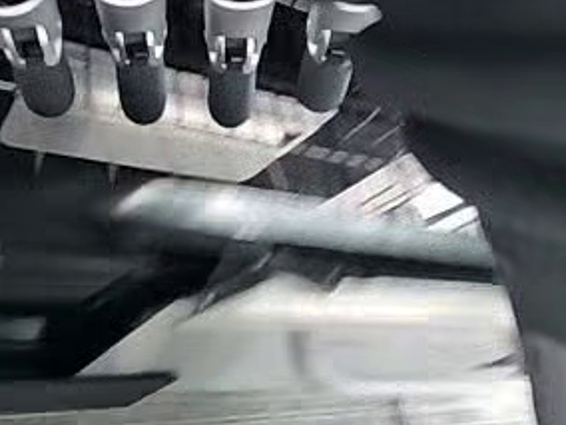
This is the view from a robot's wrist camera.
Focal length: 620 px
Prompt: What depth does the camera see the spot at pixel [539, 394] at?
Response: 11.7 cm

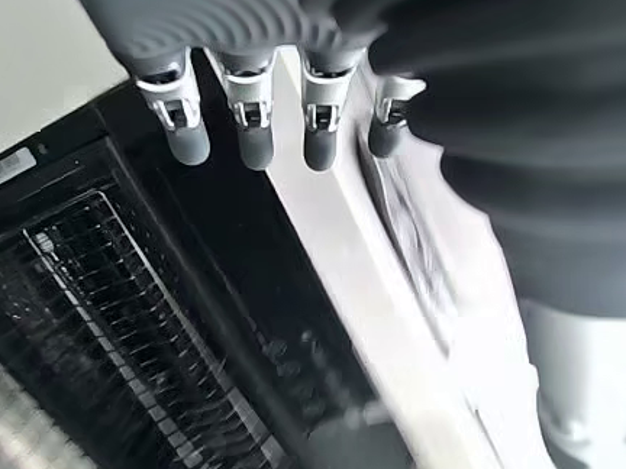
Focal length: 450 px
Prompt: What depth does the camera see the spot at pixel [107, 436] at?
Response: 53.2 cm

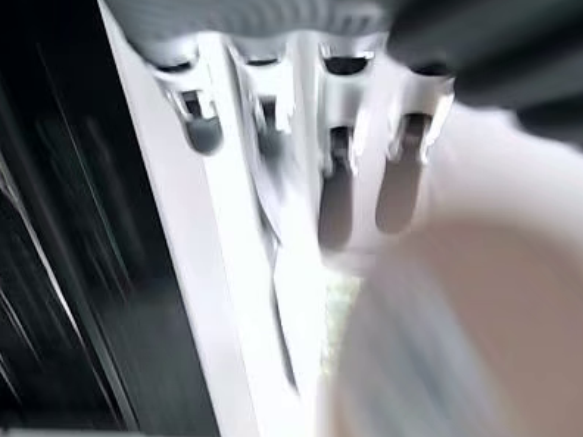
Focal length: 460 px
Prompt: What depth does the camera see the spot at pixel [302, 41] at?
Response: 13.0 cm

